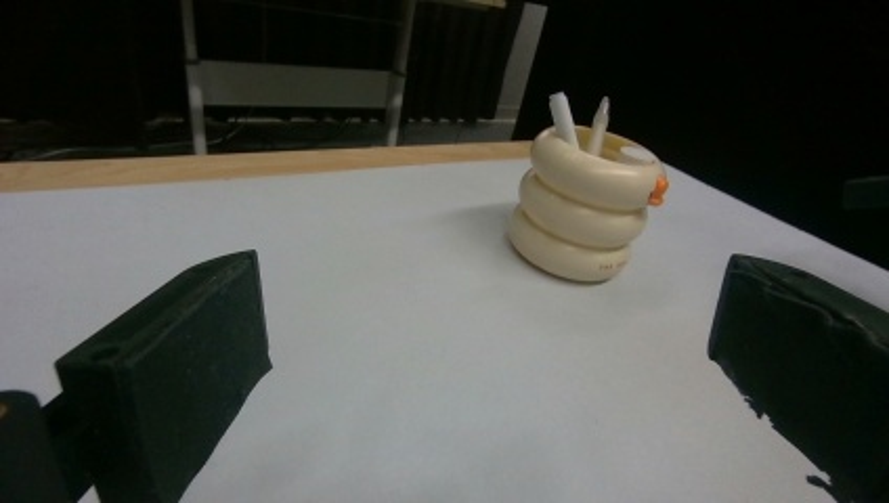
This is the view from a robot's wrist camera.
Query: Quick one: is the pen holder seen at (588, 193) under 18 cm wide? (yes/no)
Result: Yes.
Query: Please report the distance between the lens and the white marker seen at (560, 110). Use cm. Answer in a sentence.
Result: It's 32.4 cm away.
